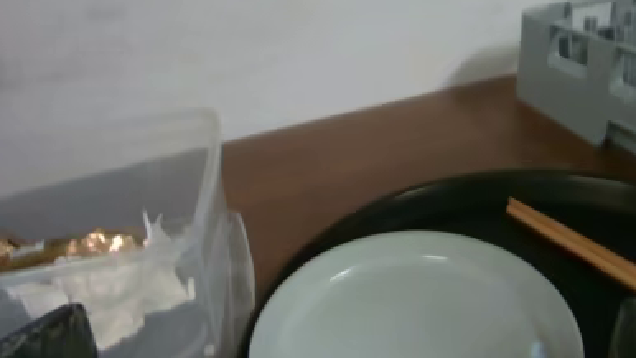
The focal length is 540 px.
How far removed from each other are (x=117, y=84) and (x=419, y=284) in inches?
15.44

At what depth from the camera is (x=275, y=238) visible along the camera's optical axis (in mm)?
463

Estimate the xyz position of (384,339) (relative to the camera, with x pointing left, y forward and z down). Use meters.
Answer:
(-0.043, 0.341, 0.100)

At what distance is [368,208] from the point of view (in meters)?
0.43

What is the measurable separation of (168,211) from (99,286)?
171mm

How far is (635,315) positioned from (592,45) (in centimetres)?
48.4

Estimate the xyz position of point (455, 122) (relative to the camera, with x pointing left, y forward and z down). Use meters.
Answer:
(-0.159, 0.603, -0.064)

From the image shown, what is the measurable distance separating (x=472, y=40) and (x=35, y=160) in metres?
0.51

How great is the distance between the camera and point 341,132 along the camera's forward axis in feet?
2.04

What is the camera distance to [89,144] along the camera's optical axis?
0.44 metres

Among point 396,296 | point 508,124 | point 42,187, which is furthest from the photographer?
point 508,124

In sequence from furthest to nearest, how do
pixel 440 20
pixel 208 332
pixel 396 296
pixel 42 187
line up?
pixel 440 20 > pixel 42 187 > pixel 396 296 > pixel 208 332

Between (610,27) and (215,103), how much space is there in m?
0.47

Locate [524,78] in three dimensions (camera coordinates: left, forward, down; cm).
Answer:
(-24.9, 62.0, -12.1)

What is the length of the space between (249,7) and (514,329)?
0.42m

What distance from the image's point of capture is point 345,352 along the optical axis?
337 mm

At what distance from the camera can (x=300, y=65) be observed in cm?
62.4

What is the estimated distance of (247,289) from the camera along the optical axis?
15.65 inches

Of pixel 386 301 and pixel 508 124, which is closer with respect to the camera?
pixel 386 301

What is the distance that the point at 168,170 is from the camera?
0.45 m

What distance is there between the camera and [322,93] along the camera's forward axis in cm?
64.8

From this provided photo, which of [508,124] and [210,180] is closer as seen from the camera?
[210,180]

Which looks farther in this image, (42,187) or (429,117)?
(429,117)
